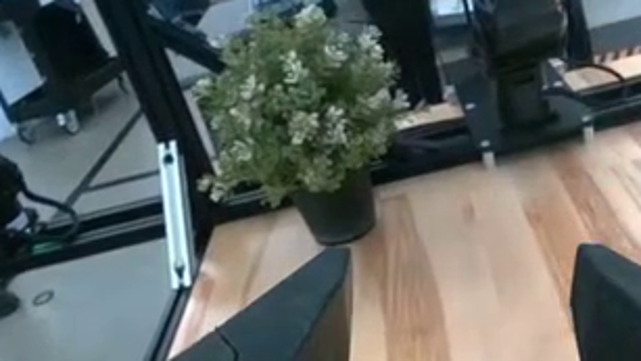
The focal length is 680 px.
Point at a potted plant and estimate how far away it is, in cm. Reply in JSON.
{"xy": [299, 117], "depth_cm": 53.6}
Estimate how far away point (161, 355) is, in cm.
56.8
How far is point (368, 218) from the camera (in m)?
0.656
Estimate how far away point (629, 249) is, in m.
0.537
